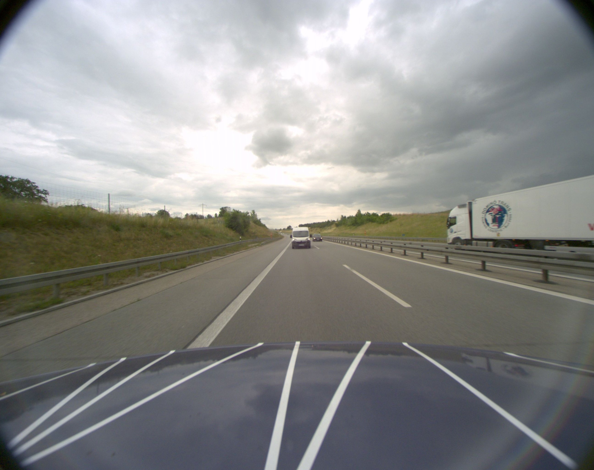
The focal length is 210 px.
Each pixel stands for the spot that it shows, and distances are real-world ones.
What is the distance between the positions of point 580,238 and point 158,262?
1913cm

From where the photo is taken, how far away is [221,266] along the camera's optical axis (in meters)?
11.9

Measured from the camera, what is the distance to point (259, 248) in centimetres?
2712

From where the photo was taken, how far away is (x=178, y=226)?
17.4 metres

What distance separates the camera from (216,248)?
16.7 m

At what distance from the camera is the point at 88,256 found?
7.91 m

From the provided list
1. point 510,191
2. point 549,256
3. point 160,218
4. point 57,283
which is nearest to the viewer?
point 57,283

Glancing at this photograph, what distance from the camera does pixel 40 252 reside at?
671 centimetres

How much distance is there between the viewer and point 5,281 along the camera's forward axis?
17.2 ft

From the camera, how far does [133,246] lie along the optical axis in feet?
34.3

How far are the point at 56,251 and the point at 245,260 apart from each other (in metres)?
8.70

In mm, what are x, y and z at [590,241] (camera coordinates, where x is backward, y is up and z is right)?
(-9280, -198, 12992)

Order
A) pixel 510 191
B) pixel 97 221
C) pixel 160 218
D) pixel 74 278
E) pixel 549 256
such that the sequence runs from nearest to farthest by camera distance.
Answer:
pixel 74 278
pixel 549 256
pixel 97 221
pixel 510 191
pixel 160 218

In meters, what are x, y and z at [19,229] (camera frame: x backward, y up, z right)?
(-7.08, 0.27, -9.45)

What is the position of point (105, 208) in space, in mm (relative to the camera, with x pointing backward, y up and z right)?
(-11432, 1572, -10539)

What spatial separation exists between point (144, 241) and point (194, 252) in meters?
2.67

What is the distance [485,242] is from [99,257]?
21.9m

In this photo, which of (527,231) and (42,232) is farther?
(527,231)

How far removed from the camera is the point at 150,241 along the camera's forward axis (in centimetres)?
1212

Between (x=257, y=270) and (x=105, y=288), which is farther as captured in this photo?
(x=257, y=270)

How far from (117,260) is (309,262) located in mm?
8929

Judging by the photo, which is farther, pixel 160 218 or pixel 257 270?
pixel 160 218

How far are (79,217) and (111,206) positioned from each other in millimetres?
2904
